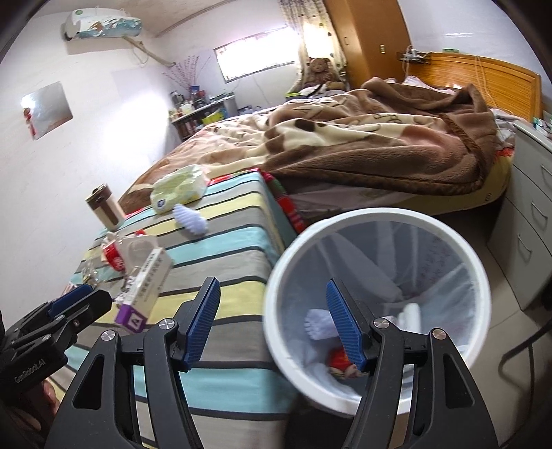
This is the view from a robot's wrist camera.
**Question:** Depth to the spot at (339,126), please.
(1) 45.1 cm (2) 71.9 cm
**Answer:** 2

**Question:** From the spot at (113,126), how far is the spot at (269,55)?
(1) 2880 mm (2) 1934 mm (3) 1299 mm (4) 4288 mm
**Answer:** 2

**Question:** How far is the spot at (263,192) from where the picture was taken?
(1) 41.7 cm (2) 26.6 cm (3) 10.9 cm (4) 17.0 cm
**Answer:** 1

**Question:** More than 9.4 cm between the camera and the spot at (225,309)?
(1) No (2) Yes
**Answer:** 2

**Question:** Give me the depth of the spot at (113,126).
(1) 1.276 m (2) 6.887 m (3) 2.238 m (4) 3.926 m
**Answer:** 1

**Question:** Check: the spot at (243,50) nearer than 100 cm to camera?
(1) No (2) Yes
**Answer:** 1

